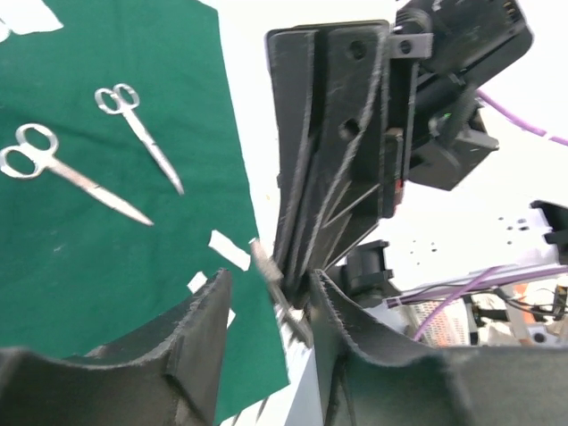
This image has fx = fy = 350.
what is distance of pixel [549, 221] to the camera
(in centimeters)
38.9 cm.
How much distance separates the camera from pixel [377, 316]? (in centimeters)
75.6 cm.
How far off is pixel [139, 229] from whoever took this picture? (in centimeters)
34.7 cm.
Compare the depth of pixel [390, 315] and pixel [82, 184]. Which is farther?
Pixel [390, 315].
